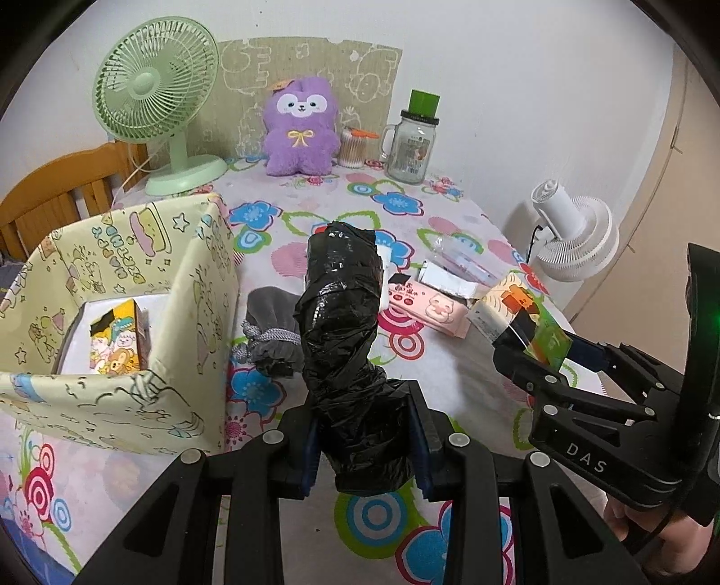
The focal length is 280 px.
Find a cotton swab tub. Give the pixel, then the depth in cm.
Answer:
(353, 149), 46.9 cm

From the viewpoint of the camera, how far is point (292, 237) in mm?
303

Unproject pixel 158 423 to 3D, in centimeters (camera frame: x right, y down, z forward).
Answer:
(-8.6, 4.6, 8.6)

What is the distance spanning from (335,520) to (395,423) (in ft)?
0.29

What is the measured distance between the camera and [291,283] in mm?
252

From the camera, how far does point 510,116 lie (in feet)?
1.61

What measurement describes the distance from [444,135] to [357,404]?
66.3 centimetres

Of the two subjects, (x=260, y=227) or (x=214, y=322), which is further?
(x=260, y=227)

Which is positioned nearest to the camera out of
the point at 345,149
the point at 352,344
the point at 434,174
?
the point at 352,344

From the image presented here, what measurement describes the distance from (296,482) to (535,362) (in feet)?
0.45

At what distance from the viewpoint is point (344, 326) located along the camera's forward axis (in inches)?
3.83

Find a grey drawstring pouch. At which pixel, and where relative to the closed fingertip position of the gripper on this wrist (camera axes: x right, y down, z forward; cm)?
[270,329], offset (-5.7, -2.5, 3.6)

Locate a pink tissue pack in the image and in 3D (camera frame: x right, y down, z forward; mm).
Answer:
[428, 306], at (59, -7, 246)

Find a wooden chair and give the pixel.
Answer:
(59, 189)

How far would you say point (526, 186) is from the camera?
65.6 cm

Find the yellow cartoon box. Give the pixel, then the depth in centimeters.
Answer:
(198,288), 12.0 centimeters

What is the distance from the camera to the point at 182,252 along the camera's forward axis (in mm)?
179

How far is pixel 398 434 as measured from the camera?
99 mm

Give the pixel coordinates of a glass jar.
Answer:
(412, 144)

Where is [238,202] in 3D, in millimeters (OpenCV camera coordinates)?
(-180, -163, 351)

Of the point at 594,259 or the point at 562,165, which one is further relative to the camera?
the point at 562,165

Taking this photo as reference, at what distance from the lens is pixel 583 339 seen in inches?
5.98

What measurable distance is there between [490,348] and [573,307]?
1.21 m
